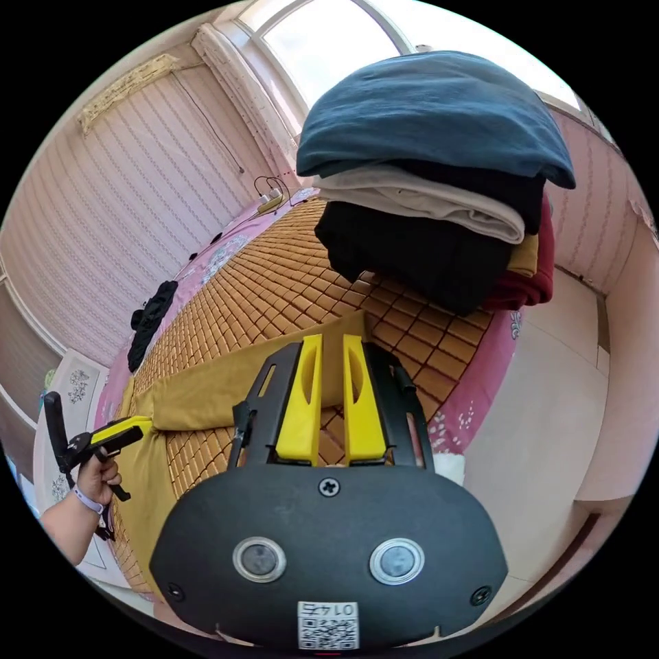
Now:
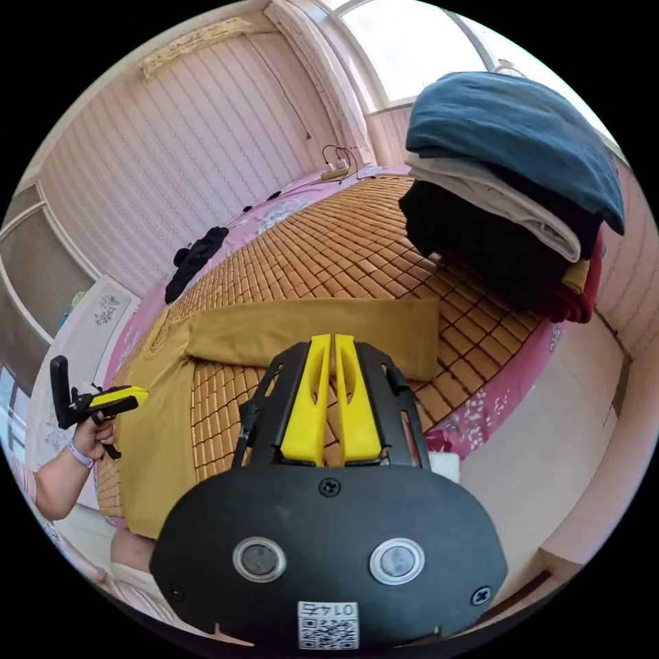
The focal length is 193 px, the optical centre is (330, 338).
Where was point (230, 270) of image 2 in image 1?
[182, 329]
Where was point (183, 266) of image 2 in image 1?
[139, 329]
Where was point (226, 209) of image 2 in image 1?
[174, 260]
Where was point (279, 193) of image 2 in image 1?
[221, 234]
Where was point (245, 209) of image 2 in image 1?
[191, 257]
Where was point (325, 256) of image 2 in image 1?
[262, 299]
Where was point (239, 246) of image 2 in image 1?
[187, 300]
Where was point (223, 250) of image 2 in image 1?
[174, 306]
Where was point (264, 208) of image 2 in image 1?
[208, 253]
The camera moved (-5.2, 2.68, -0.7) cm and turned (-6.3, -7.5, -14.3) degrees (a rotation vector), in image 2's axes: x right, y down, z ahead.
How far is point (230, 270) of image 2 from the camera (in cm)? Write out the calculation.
In image 1: (182, 329)
Lens distortion: too large to triangulate
Estimated depth ≈ 60.1 cm
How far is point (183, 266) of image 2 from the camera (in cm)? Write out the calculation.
In image 1: (139, 329)
Lens distortion: too large to triangulate
Estimated depth ≈ 81.3 cm
